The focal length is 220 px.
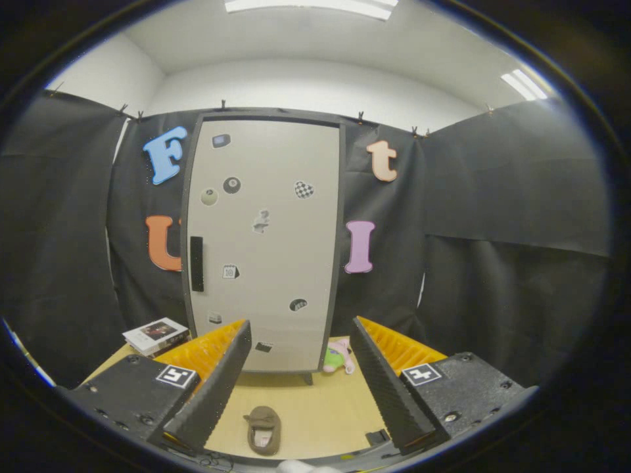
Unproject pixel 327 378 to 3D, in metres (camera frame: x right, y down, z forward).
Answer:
(0.065, 0.636, 0.669)

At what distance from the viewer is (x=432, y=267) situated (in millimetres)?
1194

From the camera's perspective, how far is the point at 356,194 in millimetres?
1146

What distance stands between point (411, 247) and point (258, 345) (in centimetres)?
106.6

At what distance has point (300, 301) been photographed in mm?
524

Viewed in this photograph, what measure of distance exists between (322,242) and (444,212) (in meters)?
0.972

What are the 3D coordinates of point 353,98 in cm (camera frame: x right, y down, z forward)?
(30.6, -113.0, 122.5)

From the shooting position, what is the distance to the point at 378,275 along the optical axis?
46.69 inches

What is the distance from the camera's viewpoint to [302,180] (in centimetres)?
50.7

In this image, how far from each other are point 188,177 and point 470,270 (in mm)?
1302

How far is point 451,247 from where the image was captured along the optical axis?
107.5 centimetres

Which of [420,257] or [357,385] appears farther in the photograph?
[420,257]

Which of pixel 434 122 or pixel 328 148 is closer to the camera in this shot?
pixel 328 148

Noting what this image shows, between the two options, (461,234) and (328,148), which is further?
(461,234)

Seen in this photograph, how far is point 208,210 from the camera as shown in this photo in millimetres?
452

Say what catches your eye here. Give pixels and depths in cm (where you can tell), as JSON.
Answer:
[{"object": "black handle", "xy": [196, 263], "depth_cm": 44.7}, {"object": "shoe cabinet", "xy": [268, 243], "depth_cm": 49.3}, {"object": "table", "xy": [320, 406]}]

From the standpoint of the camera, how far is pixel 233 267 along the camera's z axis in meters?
0.475

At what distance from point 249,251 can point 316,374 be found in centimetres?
65.4
